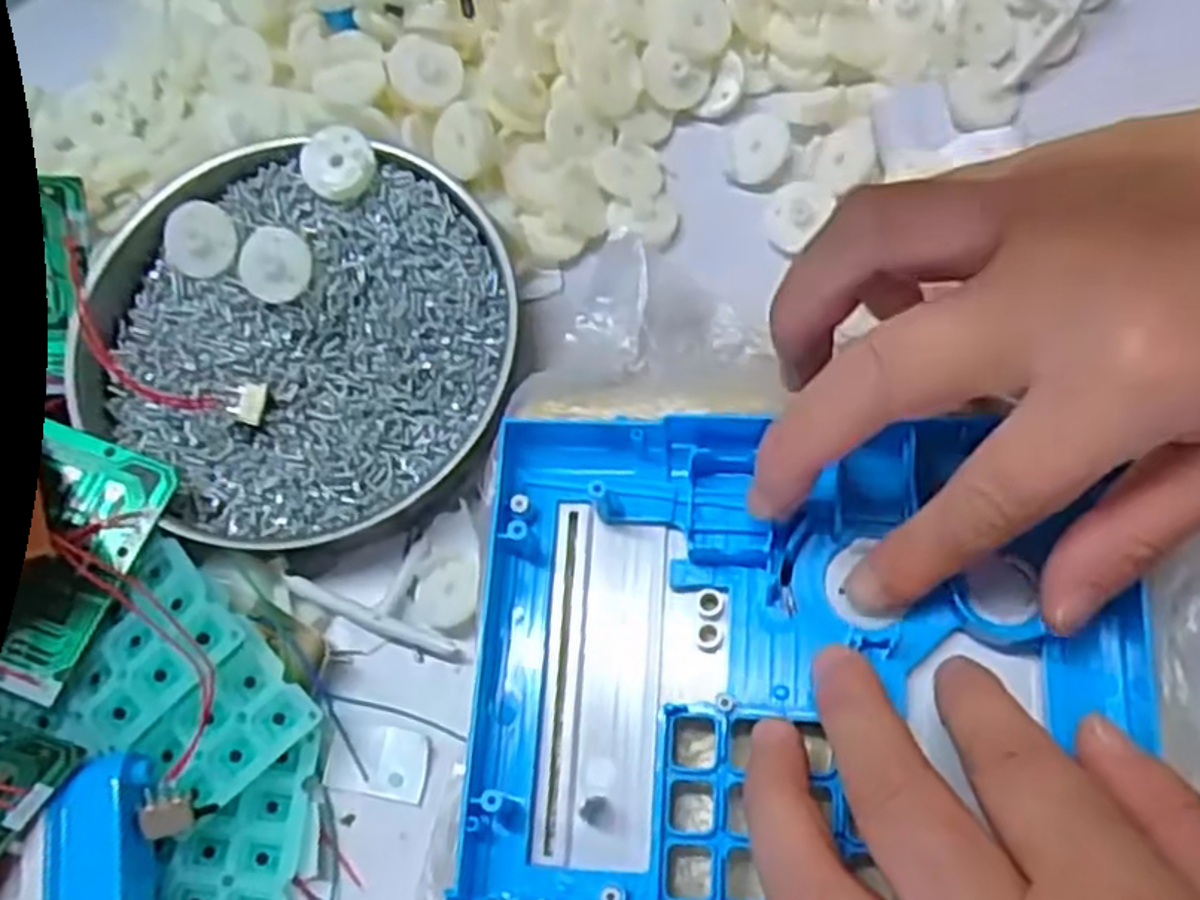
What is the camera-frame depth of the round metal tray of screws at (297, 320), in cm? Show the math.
Edges: (68, 343), (519, 343)
True size across the line of sight ≈ 14.1 cm
Size in pixels = 519 - 68 = 451 px
Focal length ≈ 980 px
Depth = focal length · true size / size in pixels = 980 · 14.1 / 451 = 30.6 cm
